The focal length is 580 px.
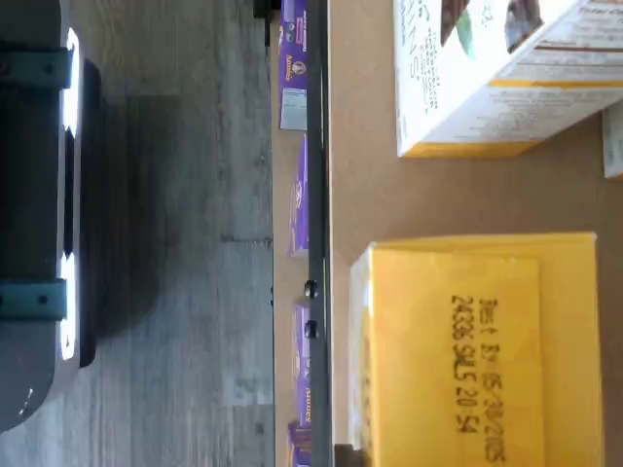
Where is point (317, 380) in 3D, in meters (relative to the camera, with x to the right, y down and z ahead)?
(-0.001, 0.067, 0.288)

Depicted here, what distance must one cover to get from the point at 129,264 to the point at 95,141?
205 millimetres

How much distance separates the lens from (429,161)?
260 millimetres

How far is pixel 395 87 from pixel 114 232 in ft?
2.62

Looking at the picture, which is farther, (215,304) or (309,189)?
(215,304)

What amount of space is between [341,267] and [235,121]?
0.80m

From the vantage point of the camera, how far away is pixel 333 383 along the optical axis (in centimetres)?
25.2

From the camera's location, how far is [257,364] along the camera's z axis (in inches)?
38.32

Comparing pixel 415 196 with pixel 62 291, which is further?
pixel 62 291

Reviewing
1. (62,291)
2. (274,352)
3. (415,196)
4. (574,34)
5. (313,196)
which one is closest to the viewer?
(574,34)

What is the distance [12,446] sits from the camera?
0.92m

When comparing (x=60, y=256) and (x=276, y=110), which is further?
(x=276, y=110)

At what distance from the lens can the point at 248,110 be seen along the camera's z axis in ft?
3.30

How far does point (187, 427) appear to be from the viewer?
95.2cm

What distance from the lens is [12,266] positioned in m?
0.61

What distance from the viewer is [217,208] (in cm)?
98.7

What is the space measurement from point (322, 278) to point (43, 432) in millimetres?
820

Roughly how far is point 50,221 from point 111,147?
38.4cm

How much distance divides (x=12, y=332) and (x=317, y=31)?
0.49 m

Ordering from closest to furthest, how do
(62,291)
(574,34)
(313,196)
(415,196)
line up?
(574,34) → (415,196) → (313,196) → (62,291)

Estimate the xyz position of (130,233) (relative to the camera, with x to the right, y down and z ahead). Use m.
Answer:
(-0.311, -0.018, 0.967)

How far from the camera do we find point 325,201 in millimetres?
275

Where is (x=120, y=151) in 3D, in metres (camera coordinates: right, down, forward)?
(-0.331, -0.154, 0.976)
